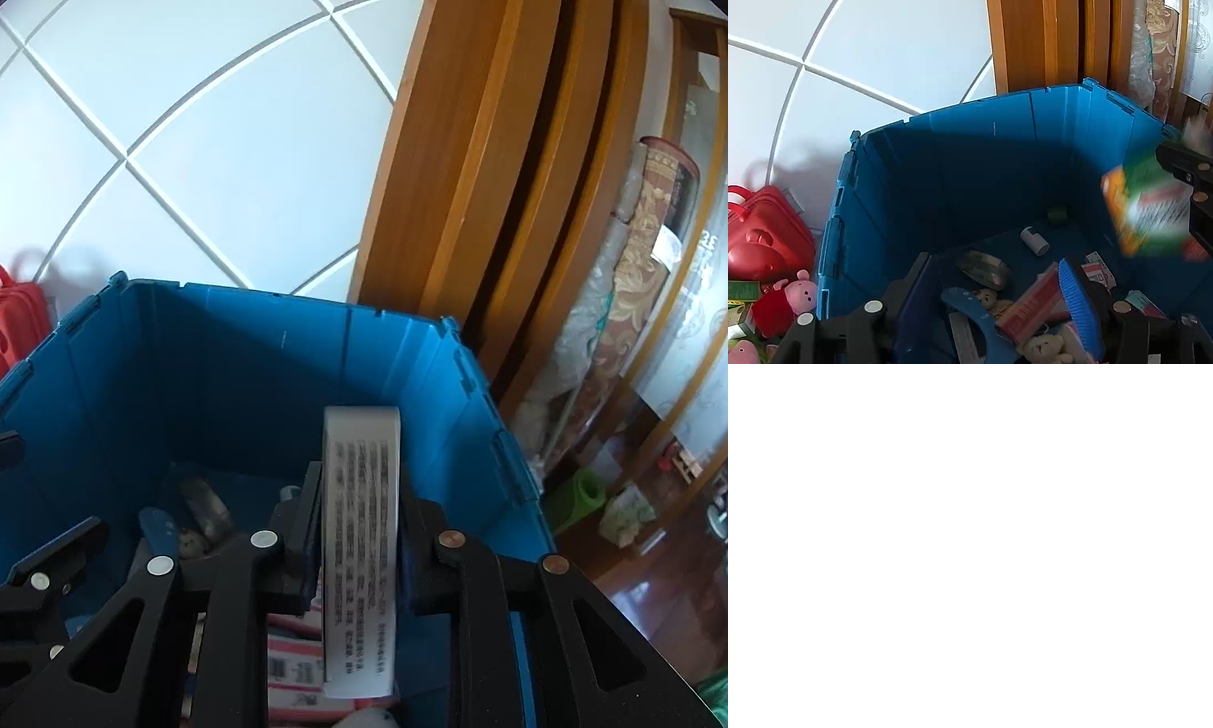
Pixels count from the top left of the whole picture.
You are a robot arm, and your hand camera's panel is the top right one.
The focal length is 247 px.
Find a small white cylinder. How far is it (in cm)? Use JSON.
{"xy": [1033, 239], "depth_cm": 48.2}
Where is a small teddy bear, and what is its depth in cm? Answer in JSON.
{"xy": [1048, 356], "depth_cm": 26.7}
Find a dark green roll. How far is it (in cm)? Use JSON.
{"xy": [1057, 213], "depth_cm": 51.5}
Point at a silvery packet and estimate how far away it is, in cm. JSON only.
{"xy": [984, 268], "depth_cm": 41.3}
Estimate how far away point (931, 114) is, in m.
0.35
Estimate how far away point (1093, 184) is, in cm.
43.0
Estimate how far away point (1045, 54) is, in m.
0.54
